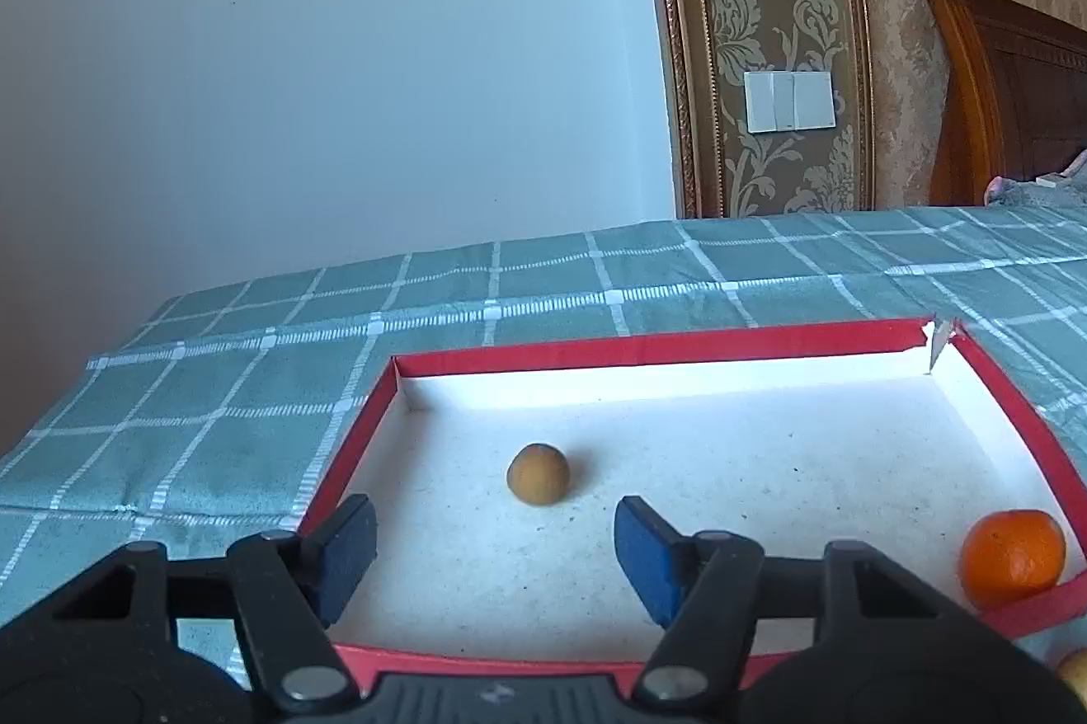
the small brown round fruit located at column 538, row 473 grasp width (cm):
2.6
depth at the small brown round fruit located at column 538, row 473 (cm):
25.4
